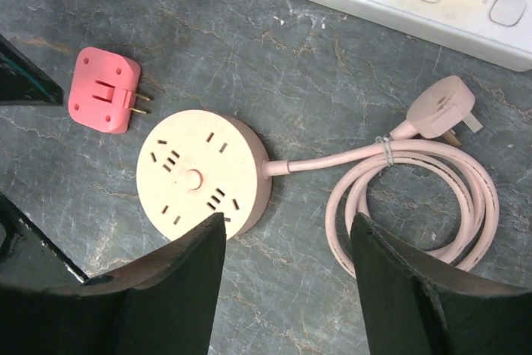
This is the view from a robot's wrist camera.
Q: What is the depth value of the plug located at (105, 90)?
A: I'd estimate 26.8 centimetres.
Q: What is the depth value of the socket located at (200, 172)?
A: I'd estimate 23.3 centimetres.
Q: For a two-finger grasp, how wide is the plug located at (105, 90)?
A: Close to 6.0 centimetres.
